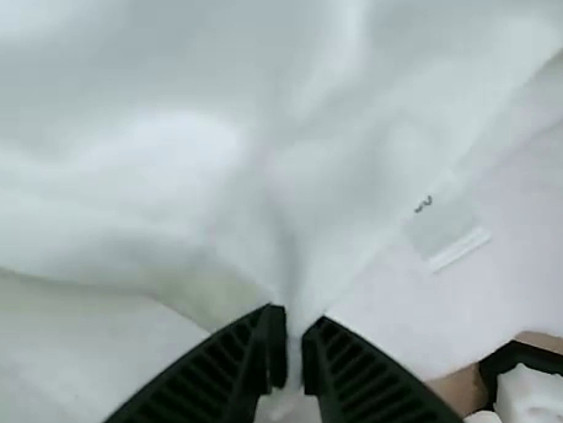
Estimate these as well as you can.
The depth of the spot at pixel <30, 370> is 182 millimetres.
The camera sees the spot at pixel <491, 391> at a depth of 192 millimetres.
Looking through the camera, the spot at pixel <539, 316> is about 177 millimetres away.
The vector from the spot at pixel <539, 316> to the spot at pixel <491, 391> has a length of 35 millimetres.
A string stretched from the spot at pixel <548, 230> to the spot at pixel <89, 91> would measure 133 millimetres.
